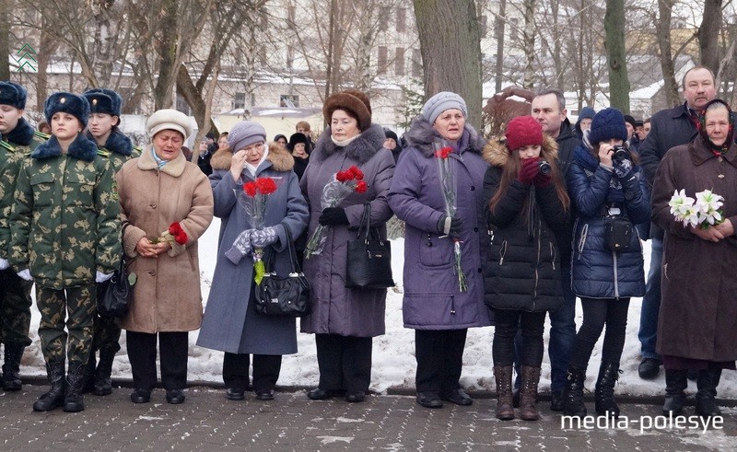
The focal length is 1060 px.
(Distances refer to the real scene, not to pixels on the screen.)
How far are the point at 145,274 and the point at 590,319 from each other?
3.02 metres

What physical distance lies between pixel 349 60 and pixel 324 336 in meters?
41.8

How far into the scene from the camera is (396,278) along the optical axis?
11.2 m

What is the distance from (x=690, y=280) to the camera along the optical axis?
22.7 ft

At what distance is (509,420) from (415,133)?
6.64ft

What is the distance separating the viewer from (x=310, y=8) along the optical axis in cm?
4609

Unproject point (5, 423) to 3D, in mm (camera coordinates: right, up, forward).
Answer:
(-2286, -1243, 6680)

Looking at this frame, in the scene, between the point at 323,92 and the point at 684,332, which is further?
the point at 323,92

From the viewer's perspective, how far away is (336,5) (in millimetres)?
35375

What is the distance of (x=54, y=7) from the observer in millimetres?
20125

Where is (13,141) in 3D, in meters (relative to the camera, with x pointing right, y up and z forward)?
(-2.54, 0.61, 7.58)

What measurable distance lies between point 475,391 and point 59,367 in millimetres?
2903

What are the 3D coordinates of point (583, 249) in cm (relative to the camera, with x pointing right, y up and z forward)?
(139, -15, 684)

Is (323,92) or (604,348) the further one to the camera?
(323,92)

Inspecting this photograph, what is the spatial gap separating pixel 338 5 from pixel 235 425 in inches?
1352

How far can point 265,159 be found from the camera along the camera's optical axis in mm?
7555

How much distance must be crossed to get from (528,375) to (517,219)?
1014 millimetres

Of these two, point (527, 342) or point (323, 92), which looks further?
point (323, 92)

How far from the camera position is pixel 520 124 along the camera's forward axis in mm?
6746

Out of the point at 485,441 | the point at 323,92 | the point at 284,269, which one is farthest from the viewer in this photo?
the point at 323,92

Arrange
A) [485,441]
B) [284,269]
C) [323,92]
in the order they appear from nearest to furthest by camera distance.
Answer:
[485,441] → [284,269] → [323,92]

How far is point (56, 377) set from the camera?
23.1 ft

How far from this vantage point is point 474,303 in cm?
707
